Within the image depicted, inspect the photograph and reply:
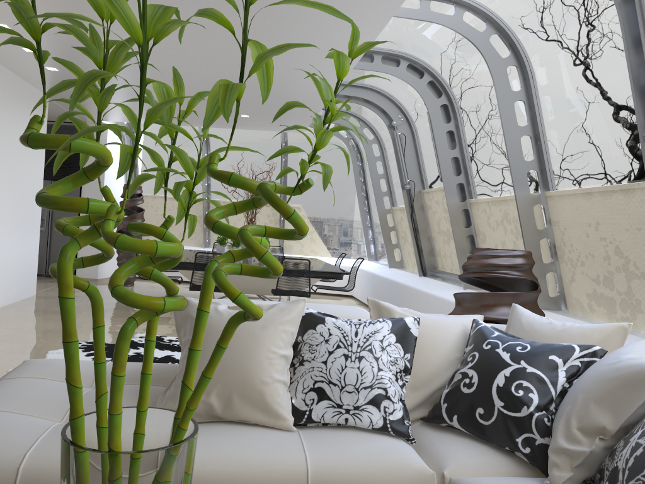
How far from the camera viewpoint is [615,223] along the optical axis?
3921mm

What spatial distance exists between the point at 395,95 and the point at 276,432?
601 centimetres

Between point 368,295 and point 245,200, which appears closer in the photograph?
point 245,200

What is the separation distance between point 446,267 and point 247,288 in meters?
2.67

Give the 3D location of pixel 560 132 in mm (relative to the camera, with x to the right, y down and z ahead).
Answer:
(1888, -865, 4424)

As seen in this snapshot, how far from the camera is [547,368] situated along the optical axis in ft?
7.09

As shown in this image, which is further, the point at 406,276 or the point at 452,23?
the point at 406,276

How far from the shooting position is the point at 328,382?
2244 mm

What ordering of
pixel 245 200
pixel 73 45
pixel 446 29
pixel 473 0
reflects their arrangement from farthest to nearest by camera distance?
pixel 73 45 > pixel 446 29 > pixel 473 0 > pixel 245 200

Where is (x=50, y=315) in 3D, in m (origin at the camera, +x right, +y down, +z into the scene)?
(-3.27, 0.88, 6.71)

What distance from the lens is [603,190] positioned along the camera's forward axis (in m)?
3.95

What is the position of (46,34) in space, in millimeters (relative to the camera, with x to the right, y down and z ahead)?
(-2582, -1945, 5234)

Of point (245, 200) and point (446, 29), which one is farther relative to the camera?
point (446, 29)

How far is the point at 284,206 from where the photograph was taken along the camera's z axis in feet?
2.41

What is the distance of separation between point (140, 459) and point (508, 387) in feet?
5.57

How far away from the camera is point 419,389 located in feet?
7.94

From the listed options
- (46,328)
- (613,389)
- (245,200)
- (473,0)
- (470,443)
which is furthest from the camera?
(46,328)

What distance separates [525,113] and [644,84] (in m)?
1.72

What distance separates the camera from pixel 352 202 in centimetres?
1106

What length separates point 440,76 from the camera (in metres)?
6.10

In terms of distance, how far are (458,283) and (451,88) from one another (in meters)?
2.32

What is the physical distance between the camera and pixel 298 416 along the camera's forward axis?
87.7 inches

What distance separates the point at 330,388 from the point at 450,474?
550 mm
